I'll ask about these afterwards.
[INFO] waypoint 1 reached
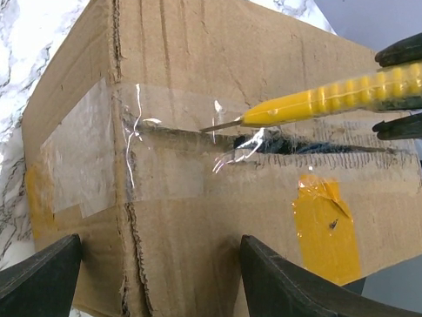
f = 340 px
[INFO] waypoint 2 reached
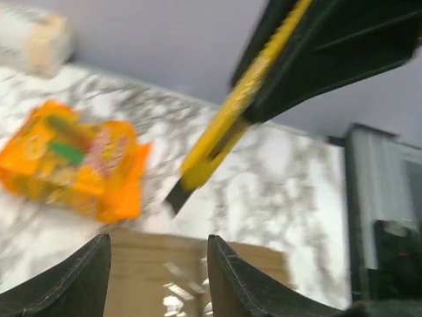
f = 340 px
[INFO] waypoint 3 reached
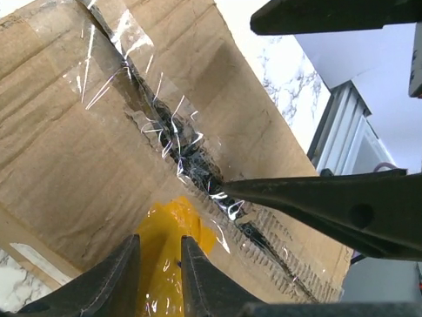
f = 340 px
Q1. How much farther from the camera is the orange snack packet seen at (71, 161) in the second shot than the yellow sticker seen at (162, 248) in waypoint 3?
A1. 26.2 centimeters

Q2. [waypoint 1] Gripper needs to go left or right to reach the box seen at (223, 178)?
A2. Right

